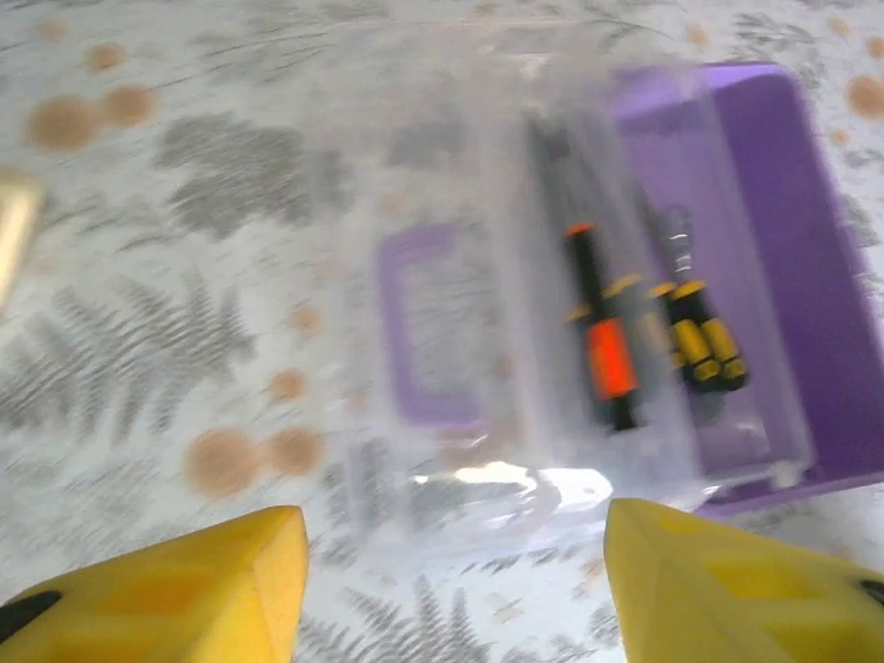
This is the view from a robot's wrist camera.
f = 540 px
Does the yellow-and-black screwdrivers at (699, 346) appear on the right-hand side relative to the gripper? Write 1 for yes and 0 for no. 1
Along the approach axis, how far is the orange-handled screwdriver at (604, 339) ahead of the jaws (inches)? 6.0
In which direction and by how much should the end effector translate sideways to align with the orange-handled screwdriver at (604, 339) (inches)? Count left as positive. -2.8
